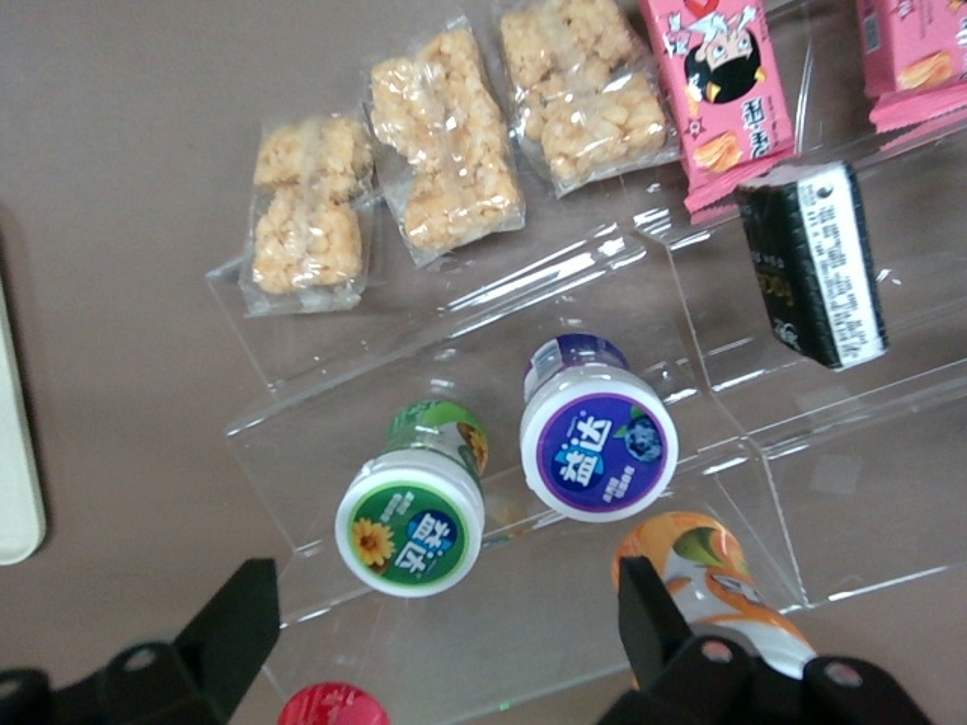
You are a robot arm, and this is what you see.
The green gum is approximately 0.05 m in width.
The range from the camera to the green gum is 0.21 m.
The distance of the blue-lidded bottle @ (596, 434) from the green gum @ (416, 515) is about 0.07 m.
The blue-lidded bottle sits 0.20 m from the camera.
